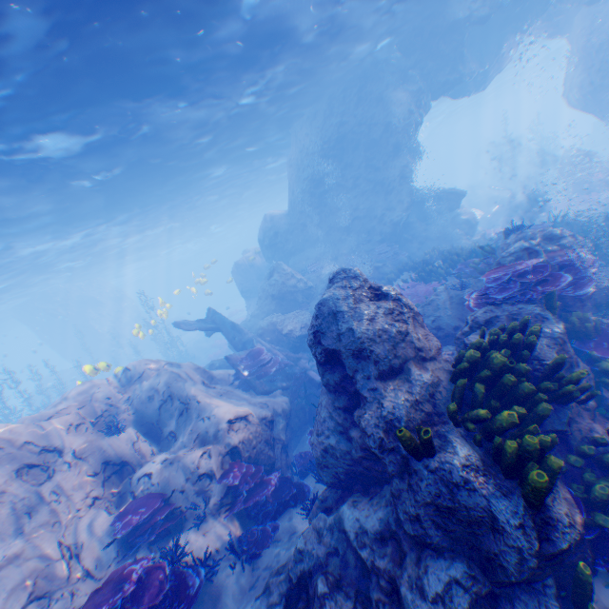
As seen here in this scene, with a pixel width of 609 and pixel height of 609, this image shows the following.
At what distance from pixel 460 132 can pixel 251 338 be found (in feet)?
281

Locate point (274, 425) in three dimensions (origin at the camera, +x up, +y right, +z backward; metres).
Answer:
(-3.84, -0.95, -9.65)

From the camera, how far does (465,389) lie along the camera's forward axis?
463 cm

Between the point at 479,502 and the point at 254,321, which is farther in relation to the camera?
the point at 254,321

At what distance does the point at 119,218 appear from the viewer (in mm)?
23062

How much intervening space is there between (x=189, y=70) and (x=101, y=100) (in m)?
3.22

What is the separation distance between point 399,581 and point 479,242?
18982 mm

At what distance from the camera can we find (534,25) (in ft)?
55.8

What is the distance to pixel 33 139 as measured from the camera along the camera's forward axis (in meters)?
10.8

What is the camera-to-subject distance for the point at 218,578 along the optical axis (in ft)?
17.4

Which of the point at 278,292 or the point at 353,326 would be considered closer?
the point at 353,326

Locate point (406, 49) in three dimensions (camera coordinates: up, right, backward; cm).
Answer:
(1353, 544, -1619)

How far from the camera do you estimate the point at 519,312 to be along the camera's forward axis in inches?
220

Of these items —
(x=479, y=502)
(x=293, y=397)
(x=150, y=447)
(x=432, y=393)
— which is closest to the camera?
(x=479, y=502)

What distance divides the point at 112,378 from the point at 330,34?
637 inches

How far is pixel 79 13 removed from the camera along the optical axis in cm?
738

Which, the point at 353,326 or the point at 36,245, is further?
the point at 36,245

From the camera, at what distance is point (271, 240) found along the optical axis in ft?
76.1

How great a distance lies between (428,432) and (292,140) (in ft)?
71.9

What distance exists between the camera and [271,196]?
43281mm

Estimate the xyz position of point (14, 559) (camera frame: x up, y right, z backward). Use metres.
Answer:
(-4.50, -5.11, -5.37)

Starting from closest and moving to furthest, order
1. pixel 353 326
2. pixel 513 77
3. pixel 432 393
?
pixel 432 393, pixel 353 326, pixel 513 77

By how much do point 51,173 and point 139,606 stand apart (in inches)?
633
